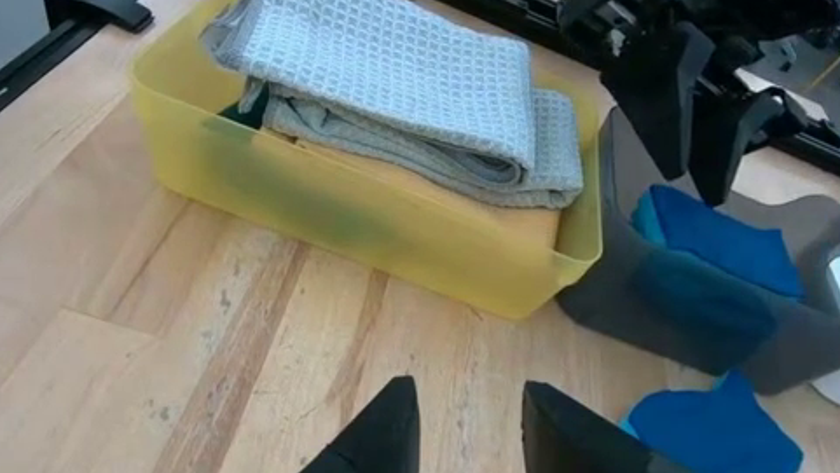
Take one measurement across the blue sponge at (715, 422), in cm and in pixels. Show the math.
Physical size ≈ 8.9 cm
Opposite edges: (661, 391), (798, 469)
Size in pixels = sqrt((798 - 661)^2 + (469 - 391)^2) = 158 px
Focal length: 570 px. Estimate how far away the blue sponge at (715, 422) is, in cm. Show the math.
Depth = focal length * physical size / size in pixels = 570 * 8.9 / 158 = 32.1 cm
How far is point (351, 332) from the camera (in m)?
0.298
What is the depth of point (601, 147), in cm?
35.8
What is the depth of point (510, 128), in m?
0.319
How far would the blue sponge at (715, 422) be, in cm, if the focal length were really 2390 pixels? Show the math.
Depth = focal length * physical size / size in pixels = 2390 * 8.9 / 158 = 134.6 cm
